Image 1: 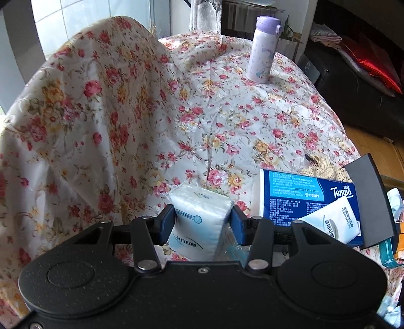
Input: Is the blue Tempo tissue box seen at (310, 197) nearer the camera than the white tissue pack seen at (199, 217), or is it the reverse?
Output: Of the blue Tempo tissue box seen at (310, 197) and the white tissue pack seen at (199, 217), the lower depth value goes to the white tissue pack.
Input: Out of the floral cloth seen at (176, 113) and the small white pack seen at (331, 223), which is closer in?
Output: Of the floral cloth seen at (176, 113) and the small white pack seen at (331, 223), the one in front from the camera's view is the small white pack.
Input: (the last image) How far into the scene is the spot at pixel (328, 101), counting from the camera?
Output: The spot at pixel (328, 101) appears at a camera distance of 34 in.
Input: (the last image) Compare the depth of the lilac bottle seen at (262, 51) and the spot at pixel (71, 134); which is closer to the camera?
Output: For the lilac bottle seen at (262, 51) versus the spot at pixel (71, 134), closer to the camera is the spot at pixel (71, 134).
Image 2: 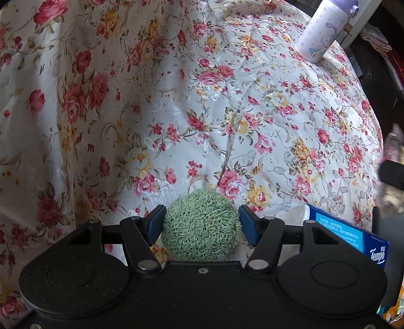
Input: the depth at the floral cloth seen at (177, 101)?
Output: The floral cloth seen at (177, 101) sits 8 in from the camera.
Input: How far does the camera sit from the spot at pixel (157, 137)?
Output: Judging by eye, the spot at pixel (157, 137) is 7 in from the camera.
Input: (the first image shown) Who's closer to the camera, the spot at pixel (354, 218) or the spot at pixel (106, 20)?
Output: Between the spot at pixel (354, 218) and the spot at pixel (106, 20), the lens is nearest to the spot at pixel (354, 218).
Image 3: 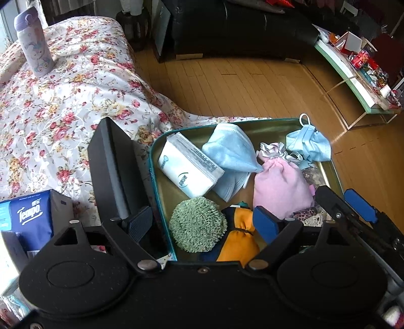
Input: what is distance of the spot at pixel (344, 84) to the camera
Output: Seen from the camera, the spot at pixel (344, 84) lies at a depth of 45 in.
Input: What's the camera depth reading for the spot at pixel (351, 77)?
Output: From the viewpoint of this photo, the spot at pixel (351, 77) is 29 in away.
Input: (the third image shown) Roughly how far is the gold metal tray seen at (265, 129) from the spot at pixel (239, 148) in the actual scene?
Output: A string stretched from the gold metal tray seen at (265, 129) to the spot at pixel (239, 148) would measure 4 in.
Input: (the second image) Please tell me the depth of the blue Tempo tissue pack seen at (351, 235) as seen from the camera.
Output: Seen from the camera, the blue Tempo tissue pack seen at (351, 235) lies at a depth of 5 in.
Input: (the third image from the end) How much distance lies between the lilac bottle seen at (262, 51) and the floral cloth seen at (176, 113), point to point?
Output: A string stretched from the lilac bottle seen at (262, 51) to the floral cloth seen at (176, 113) would measure 10 in.
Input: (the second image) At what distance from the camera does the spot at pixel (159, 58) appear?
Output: In camera coordinates, the spot at pixel (159, 58) has a depth of 8 in.
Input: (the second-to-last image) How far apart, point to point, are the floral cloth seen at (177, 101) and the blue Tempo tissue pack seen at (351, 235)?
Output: Between the floral cloth seen at (177, 101) and the blue Tempo tissue pack seen at (351, 235), the distance is 9 in.
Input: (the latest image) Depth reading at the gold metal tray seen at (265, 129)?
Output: The distance between the camera and the gold metal tray seen at (265, 129) comes out to 12 in.
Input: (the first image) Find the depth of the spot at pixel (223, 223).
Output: Looking through the camera, the spot at pixel (223, 223) is about 5 in away.
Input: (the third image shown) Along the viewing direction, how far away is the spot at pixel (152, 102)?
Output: The spot at pixel (152, 102) appears at a camera distance of 13 in.
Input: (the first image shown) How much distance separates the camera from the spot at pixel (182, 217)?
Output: Measured from the camera, the spot at pixel (182, 217) is 6 in away.
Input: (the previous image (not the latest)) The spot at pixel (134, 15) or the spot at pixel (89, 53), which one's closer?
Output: Between the spot at pixel (89, 53) and the spot at pixel (134, 15), the one closer to the camera is the spot at pixel (89, 53).
